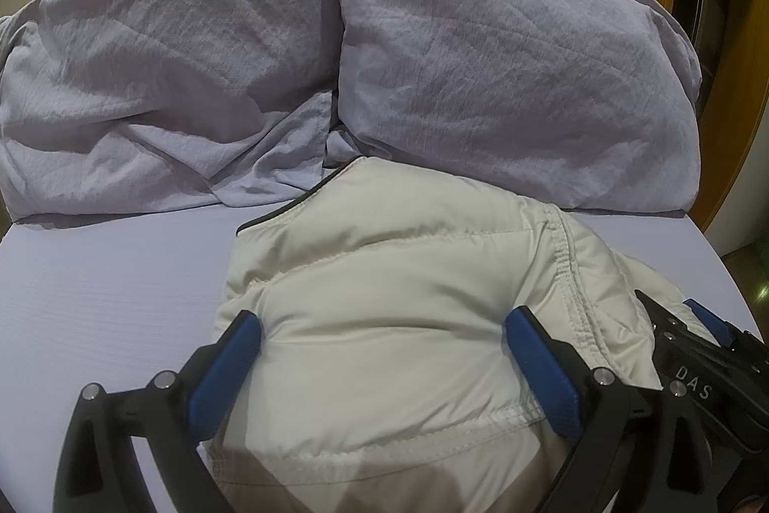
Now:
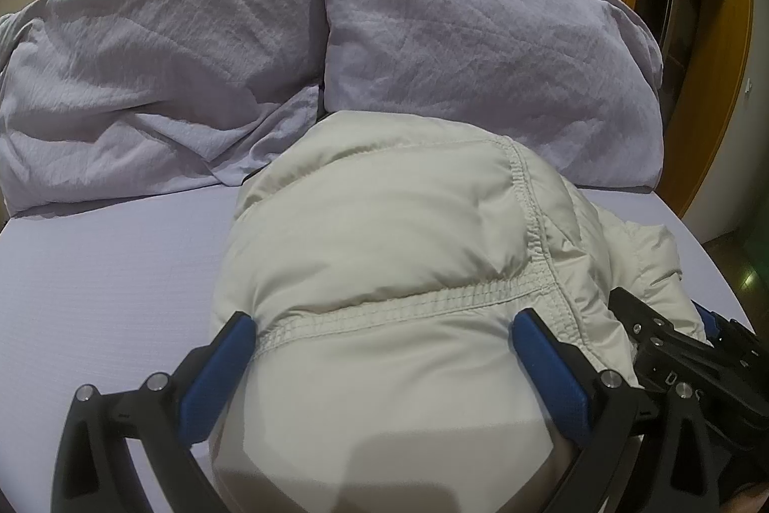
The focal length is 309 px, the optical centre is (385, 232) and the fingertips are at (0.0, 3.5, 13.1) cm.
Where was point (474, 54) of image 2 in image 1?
[513, 63]
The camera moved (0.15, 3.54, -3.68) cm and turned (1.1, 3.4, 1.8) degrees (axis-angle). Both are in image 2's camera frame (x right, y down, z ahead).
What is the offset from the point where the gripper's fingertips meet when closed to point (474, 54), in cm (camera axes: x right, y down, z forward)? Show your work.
In image 1: (513, 63)
Lens distortion: too large to triangulate
Estimated depth ~ 26.1 cm
Right of the camera ~ 8.8 cm
Down from the camera ~ -17.7 cm
From the fingertips = (right, down, depth) - fingertips = (8.8, -17.7, 26.1) - (0.0, 3.5, 13.1) = (8.8, -21.2, 13.0) cm
Between the fingers? no
